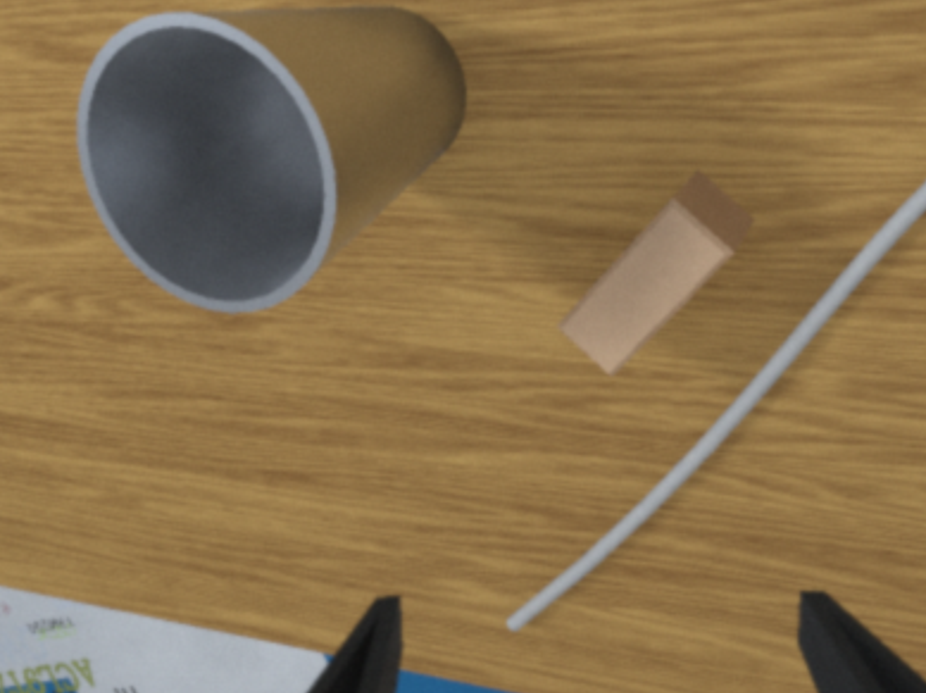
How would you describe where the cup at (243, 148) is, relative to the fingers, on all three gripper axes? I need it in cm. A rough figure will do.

left: 9 cm / up: 4 cm / forward: 19 cm

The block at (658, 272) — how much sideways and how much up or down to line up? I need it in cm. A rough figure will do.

right: 3 cm / up: 1 cm

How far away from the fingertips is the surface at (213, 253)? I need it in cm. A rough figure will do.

18 cm

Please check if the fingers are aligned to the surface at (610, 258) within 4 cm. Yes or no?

yes

